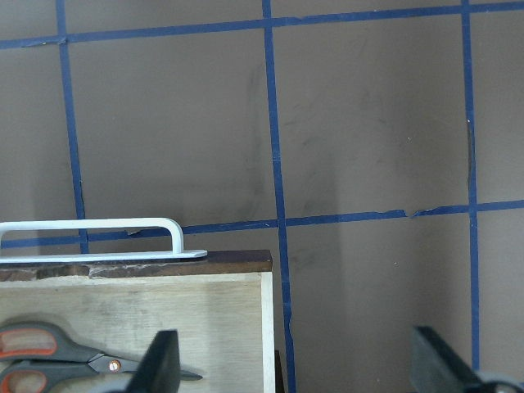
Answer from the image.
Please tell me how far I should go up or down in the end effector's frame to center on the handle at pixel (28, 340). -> Down by 89 mm
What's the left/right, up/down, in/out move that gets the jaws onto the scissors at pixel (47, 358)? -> Left by 210 mm, down by 106 mm and forward by 177 mm
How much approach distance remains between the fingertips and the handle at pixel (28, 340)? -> 177 mm
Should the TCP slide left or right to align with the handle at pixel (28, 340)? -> Left
